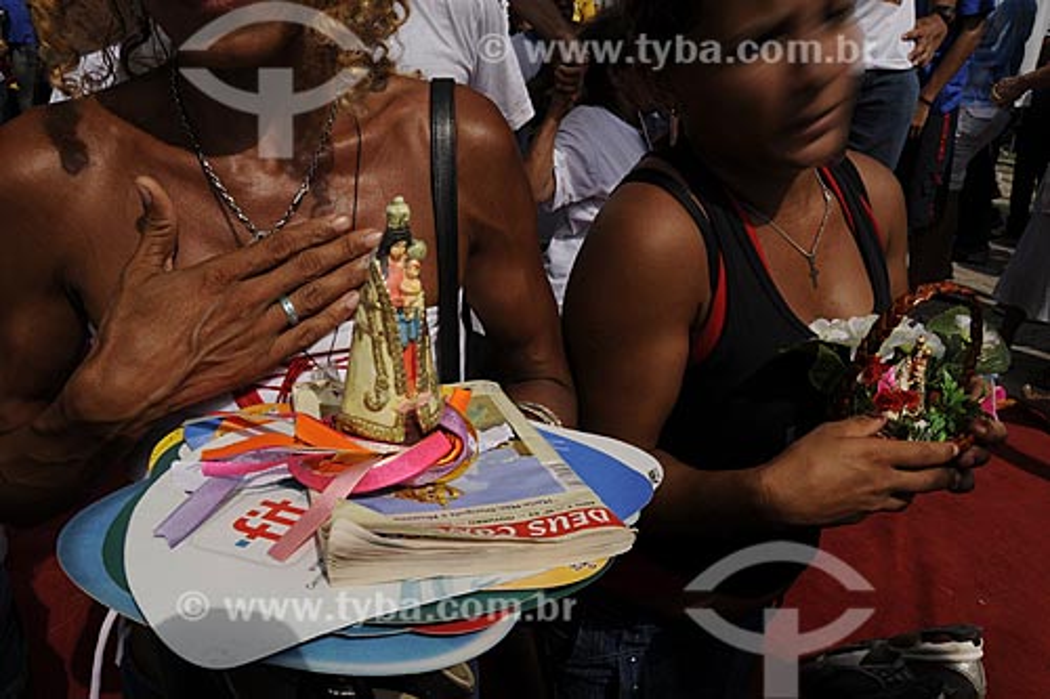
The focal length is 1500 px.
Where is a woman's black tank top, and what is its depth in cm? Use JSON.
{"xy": [746, 359], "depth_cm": 134.0}
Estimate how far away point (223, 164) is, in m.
1.295
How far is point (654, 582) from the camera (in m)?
1.421
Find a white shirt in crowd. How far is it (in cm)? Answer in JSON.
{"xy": [584, 183], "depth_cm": 232.1}
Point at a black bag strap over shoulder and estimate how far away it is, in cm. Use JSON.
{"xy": [446, 225], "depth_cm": 130.3}
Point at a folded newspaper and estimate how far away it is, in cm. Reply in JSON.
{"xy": [477, 513], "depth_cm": 104.7}
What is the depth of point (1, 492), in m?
1.220
